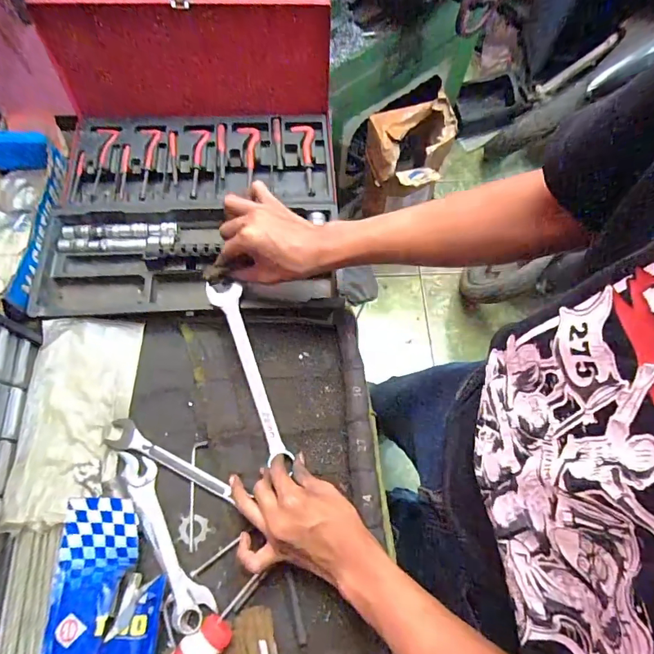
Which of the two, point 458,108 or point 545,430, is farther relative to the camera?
point 458,108

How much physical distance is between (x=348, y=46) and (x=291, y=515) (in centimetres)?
107.1

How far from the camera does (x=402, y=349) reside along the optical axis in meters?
1.349

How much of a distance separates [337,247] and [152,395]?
285 millimetres

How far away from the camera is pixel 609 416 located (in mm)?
215

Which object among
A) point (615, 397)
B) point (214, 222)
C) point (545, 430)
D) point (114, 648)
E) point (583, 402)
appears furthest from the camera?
point (214, 222)

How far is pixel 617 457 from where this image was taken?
0.678 ft

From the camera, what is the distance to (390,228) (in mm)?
431

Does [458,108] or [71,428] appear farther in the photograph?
[458,108]

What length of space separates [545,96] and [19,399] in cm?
165.2

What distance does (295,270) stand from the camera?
1.532 ft

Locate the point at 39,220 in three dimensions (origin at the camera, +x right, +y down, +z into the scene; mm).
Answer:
(-364, -134, 542)

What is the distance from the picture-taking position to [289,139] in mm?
640

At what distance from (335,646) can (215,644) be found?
117 mm

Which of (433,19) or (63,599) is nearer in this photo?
(63,599)

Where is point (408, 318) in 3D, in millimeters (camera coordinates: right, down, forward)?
(261, -28, 1367)

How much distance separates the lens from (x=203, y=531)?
463 mm

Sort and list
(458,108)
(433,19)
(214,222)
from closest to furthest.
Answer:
(214,222) → (433,19) → (458,108)

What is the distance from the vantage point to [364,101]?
1174 millimetres

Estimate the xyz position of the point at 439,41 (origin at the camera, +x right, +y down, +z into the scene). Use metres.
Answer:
(0.312, -0.788, 1.178)

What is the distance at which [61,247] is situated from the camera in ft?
1.832

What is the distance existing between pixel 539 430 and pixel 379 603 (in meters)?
0.215

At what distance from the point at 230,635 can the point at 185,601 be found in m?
0.057
